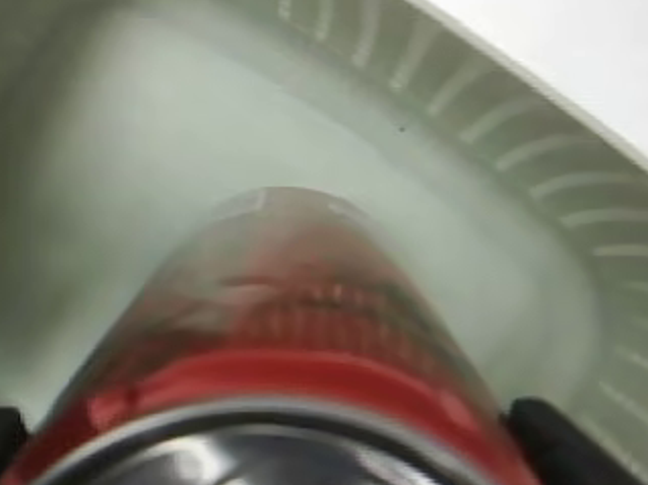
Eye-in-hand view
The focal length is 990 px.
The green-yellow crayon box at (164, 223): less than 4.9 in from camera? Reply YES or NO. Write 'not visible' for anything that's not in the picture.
not visible
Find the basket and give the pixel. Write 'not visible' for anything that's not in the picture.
(640, 295)
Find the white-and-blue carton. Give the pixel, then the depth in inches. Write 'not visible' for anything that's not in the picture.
not visible
